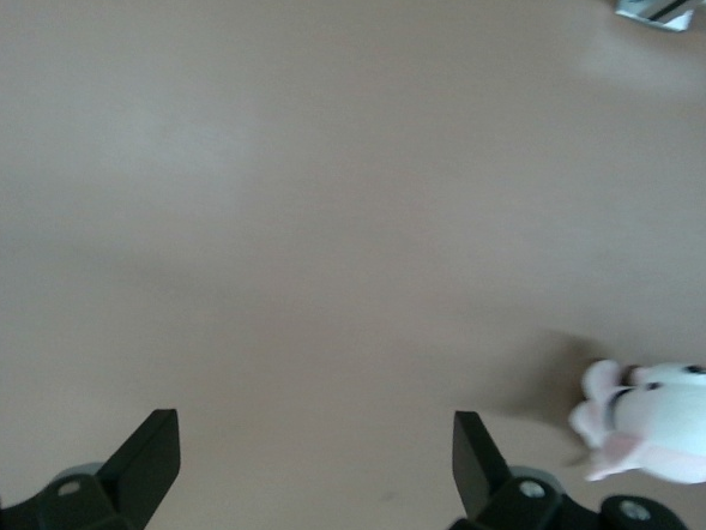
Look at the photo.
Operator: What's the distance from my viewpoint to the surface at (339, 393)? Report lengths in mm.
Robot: About 591 millimetres
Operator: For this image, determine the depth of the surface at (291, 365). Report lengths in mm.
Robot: About 587 millimetres
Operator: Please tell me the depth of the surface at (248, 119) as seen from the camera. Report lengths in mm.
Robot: About 553 millimetres
